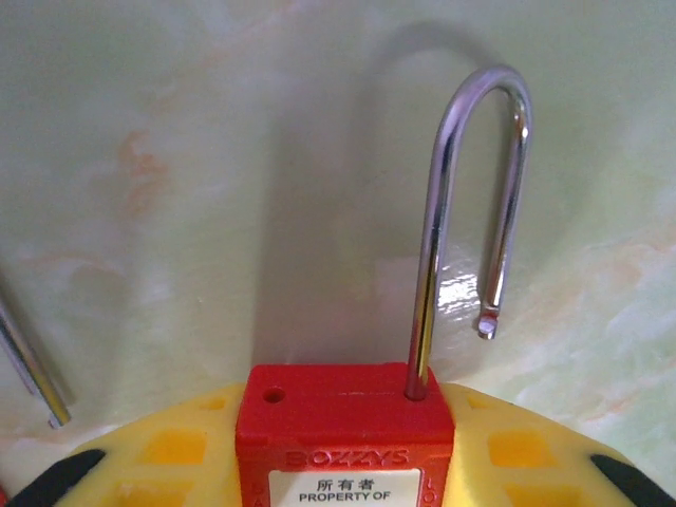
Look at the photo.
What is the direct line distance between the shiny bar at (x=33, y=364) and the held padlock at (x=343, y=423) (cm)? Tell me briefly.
roughly 6.5 cm

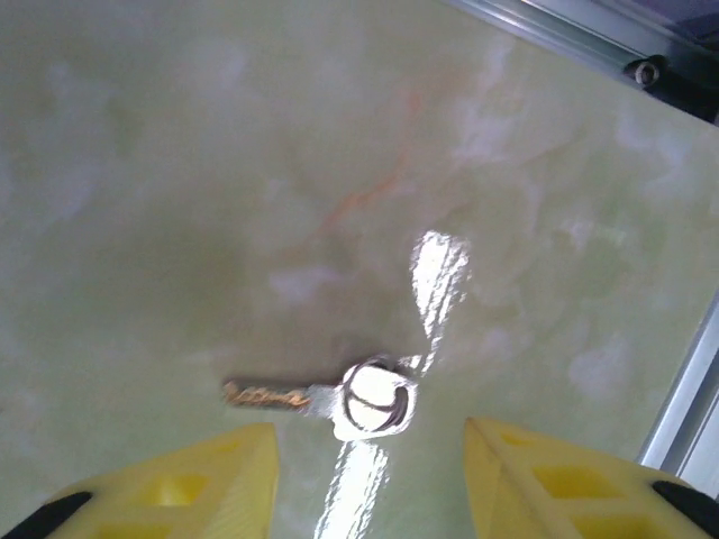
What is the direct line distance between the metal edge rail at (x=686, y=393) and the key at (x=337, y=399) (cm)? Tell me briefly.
roughly 11.8 cm

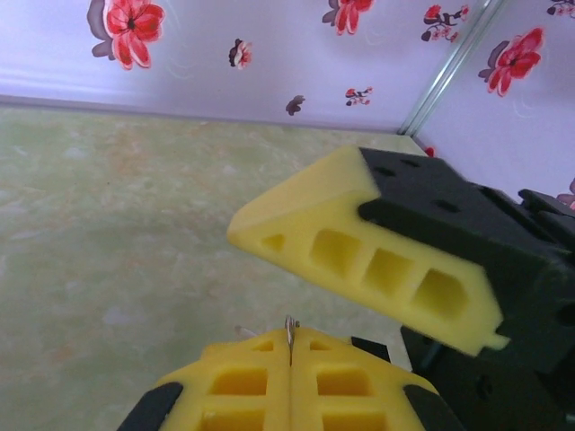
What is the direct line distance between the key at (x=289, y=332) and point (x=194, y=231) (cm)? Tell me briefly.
roughly 31.8 cm

